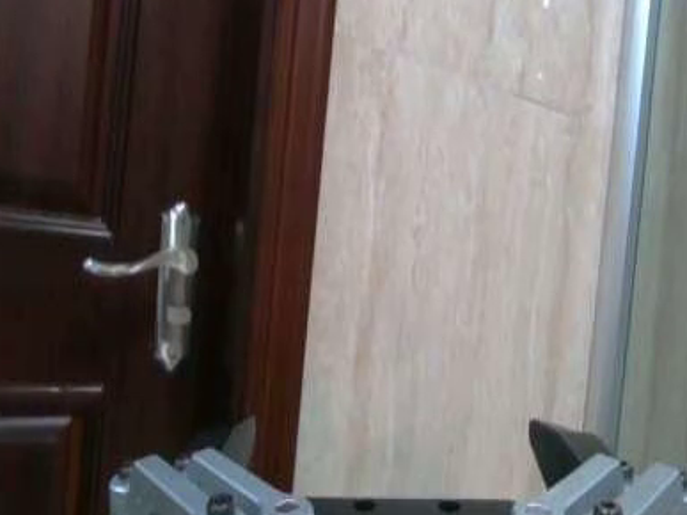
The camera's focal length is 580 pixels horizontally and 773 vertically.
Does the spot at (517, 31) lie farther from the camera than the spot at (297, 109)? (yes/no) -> Yes
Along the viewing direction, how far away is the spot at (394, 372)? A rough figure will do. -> 70 cm
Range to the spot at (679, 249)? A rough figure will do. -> 89 cm
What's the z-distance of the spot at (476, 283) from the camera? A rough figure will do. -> 75 cm
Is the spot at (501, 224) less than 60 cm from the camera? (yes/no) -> No
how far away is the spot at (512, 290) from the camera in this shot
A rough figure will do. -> 77 cm
